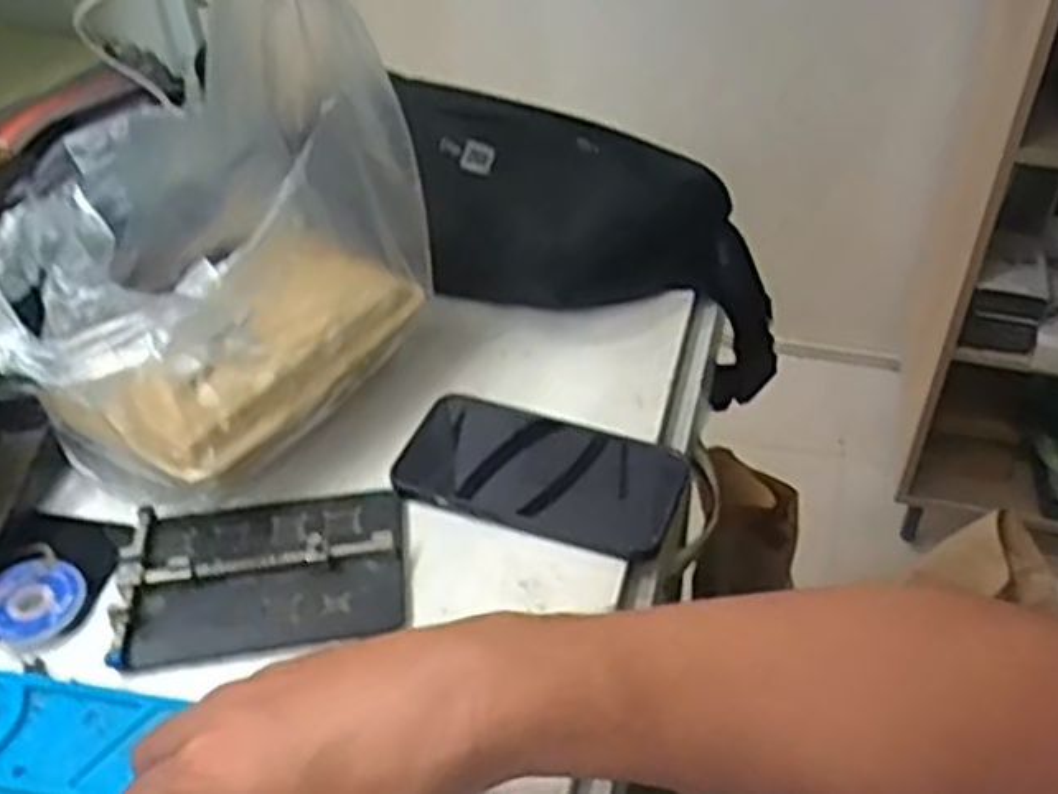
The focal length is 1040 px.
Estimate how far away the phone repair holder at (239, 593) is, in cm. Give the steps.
Edges: (110, 611), (408, 591)
Physical size ≈ 14.5 cm
Size in the image = √((408 - 110)² + (611 - 591)²) = 299 px
Distance from the camera = focal length × physical size / size in the image = 1040 × 14.5 / 299 = 50.4 cm
